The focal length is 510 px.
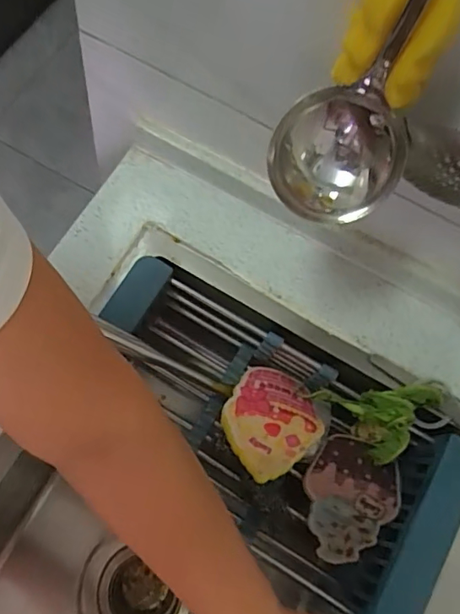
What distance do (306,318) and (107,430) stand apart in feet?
0.982

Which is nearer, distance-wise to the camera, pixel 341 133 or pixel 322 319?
pixel 341 133

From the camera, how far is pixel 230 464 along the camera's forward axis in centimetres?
52.3

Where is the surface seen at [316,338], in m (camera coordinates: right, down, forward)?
(0.083, 0.031, 0.522)

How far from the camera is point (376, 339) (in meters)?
0.529

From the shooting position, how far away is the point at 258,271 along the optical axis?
0.532m

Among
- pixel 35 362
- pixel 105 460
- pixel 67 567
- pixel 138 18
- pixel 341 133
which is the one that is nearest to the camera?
pixel 35 362

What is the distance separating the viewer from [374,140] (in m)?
0.344

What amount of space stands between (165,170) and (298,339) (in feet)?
0.745

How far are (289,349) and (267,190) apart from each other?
161 millimetres

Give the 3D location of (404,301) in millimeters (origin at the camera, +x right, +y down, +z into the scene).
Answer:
(172, -4, 541)

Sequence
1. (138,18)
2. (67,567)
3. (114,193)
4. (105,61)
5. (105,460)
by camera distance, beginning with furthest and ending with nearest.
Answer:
(67,567) → (114,193) → (105,61) → (138,18) → (105,460)

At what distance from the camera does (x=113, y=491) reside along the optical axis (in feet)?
0.959

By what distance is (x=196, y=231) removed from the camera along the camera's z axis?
533 mm

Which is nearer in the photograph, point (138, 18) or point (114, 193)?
point (138, 18)

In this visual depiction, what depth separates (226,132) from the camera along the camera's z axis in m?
0.497

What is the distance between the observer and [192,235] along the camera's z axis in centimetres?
53.1

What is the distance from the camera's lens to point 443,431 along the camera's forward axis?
51.1 cm

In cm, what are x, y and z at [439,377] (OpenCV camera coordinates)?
(20.0, 6.9, 52.6)

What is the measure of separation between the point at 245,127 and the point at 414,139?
0.173m

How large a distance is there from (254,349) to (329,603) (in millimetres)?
251

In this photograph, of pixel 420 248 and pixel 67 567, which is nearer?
pixel 420 248
